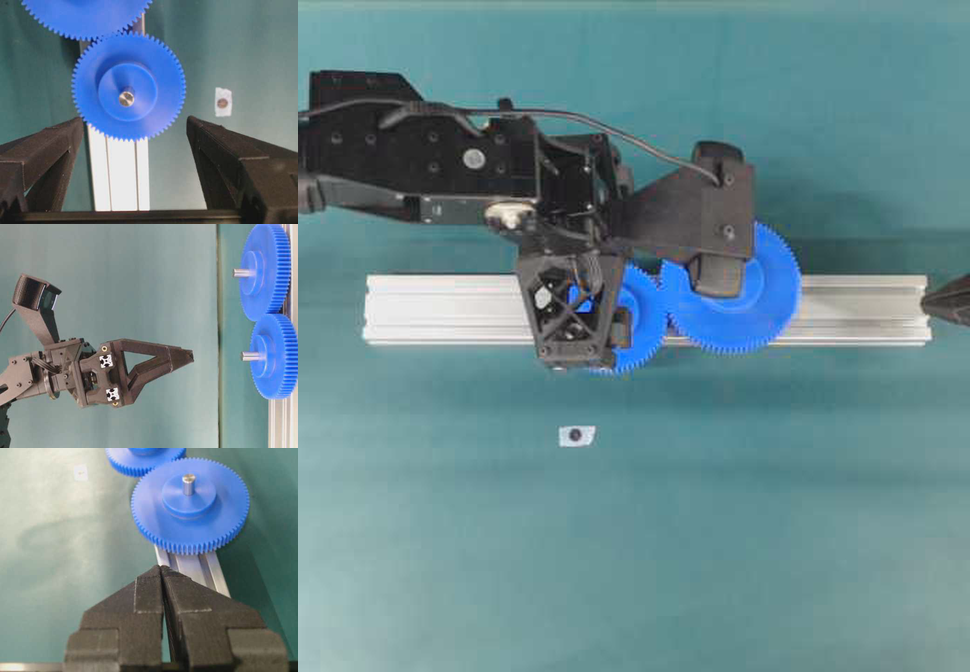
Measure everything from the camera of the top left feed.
Prompt: Estimate the camera's range to the aluminium rail at (120, 173). (in mm)
Response: 327 mm

Prompt: Estimate the camera's range to the spot at (258, 23). (in mm)
Response: 297 mm

Prompt: Estimate the camera's range to the spot at (93, 39). (in mm)
Response: 262 mm

Prompt: Estimate the camera's range to the spot at (259, 136). (in mm)
Response: 338 mm

Prompt: Estimate the camera's range to the spot at (292, 198). (in mm)
Response: 82 mm

Prompt: Estimate the camera's range to the spot at (160, 176). (in mm)
Response: 355 mm

Prompt: What's the depth to the spot at (88, 191) in mm?
Response: 363 mm

